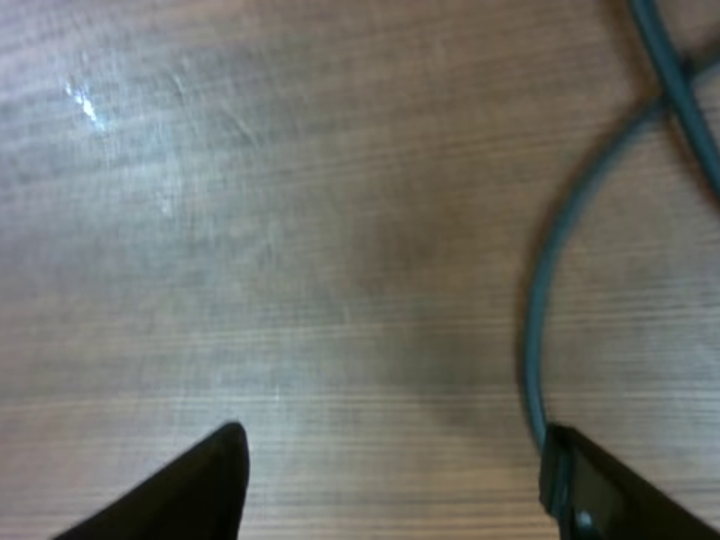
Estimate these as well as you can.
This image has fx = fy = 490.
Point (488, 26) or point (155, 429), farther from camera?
point (155, 429)

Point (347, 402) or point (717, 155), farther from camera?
point (347, 402)

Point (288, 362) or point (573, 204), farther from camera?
point (288, 362)

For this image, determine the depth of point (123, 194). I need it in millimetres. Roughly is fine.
128 mm

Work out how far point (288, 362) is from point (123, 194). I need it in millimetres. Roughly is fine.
60 mm

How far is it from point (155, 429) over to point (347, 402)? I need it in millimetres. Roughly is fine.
61 mm

